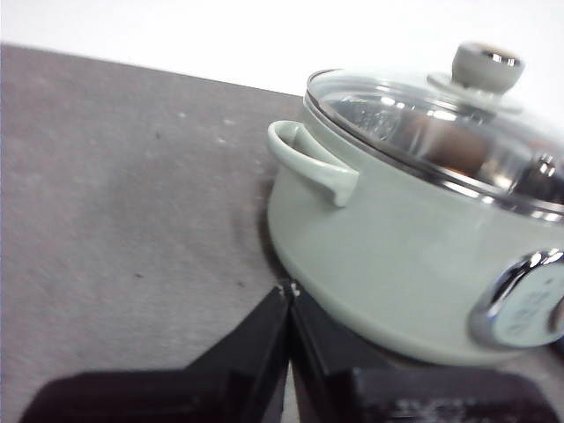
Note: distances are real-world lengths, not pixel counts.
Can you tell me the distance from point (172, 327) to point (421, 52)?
29.22 inches

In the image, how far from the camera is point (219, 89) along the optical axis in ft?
2.289

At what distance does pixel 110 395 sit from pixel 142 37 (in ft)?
2.405

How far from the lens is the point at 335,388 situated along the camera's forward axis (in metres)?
0.064

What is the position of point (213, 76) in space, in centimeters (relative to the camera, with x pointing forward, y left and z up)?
(74.0, 13.8, 25.1)

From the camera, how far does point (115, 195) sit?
363 millimetres

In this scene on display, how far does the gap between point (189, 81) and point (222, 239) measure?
1.451ft

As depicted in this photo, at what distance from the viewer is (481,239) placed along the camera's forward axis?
213 millimetres

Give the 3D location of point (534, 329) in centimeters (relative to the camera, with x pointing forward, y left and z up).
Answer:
(24.0, -14.7, -7.0)

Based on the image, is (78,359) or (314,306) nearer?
(314,306)

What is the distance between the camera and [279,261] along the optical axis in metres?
0.343

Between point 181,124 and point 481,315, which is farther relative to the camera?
point 181,124

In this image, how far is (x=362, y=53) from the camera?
2.531ft

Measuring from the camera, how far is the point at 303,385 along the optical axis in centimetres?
9.7

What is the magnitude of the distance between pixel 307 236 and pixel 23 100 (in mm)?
415

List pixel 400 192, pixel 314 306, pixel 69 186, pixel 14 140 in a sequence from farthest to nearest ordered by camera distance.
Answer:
1. pixel 14 140
2. pixel 69 186
3. pixel 400 192
4. pixel 314 306

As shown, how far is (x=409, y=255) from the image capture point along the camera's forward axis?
22.8cm
